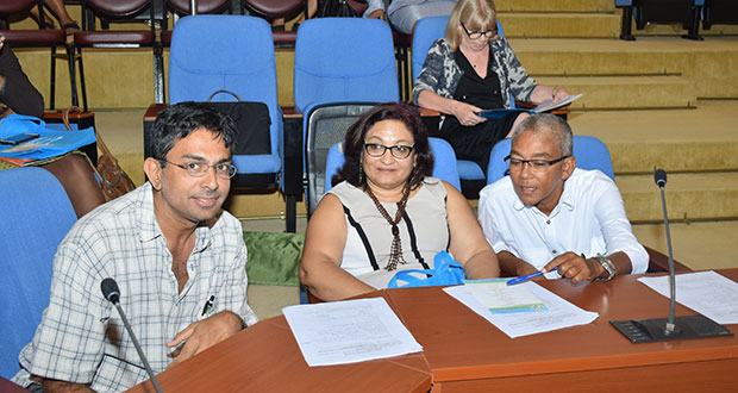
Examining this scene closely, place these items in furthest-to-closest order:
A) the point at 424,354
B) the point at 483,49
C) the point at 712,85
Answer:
the point at 712,85 > the point at 483,49 > the point at 424,354

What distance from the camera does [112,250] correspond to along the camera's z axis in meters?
1.51

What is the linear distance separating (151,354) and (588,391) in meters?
0.99

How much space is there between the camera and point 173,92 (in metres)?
3.67

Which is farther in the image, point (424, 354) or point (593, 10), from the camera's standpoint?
point (593, 10)

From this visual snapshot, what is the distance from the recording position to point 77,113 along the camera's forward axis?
315cm

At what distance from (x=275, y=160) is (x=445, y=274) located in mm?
1767

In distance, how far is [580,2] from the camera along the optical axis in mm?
5918

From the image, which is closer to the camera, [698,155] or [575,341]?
[575,341]

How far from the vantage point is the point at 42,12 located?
4.91 m

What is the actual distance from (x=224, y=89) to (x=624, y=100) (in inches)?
116

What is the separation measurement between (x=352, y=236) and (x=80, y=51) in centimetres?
320

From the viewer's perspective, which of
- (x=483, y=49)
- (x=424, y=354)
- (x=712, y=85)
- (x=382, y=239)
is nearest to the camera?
(x=424, y=354)

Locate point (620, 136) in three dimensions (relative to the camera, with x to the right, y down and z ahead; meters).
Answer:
(1.59, -0.38, 4.32)

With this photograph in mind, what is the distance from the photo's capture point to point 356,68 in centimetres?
384

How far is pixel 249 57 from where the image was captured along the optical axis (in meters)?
3.77

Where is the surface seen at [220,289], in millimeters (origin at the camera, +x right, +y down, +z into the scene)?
(-376, 237, 1741)

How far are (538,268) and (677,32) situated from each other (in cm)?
473

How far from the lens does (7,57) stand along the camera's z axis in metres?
3.07

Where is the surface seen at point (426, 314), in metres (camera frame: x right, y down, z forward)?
(0.13, 0.27, 1.57)

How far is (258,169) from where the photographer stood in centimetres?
339

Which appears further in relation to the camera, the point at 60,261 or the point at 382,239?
the point at 382,239

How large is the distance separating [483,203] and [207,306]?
1058 millimetres
